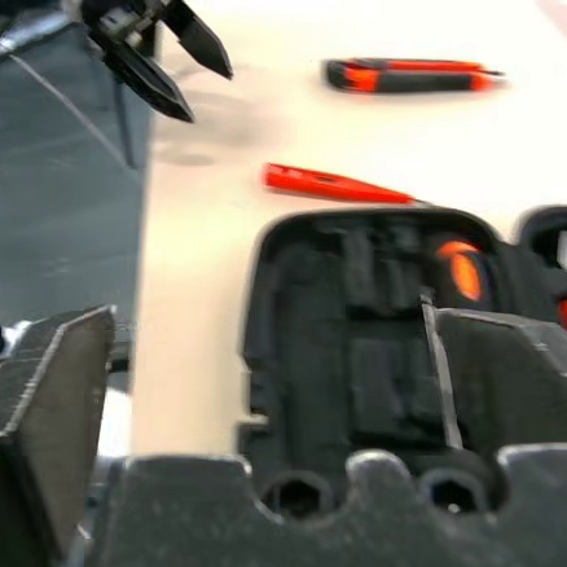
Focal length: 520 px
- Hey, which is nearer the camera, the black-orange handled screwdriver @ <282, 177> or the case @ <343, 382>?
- The case.
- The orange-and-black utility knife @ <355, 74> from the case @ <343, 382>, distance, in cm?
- Approximately 29.9cm.
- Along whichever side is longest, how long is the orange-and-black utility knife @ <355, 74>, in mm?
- Approximately 151mm.
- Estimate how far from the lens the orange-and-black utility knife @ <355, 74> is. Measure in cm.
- Approximately 44.1cm.
